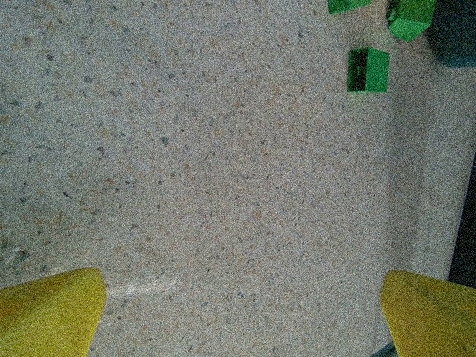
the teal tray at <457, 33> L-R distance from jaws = right 22.7cm
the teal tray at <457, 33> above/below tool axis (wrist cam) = up 7.1cm
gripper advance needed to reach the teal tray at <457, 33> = 27.8cm
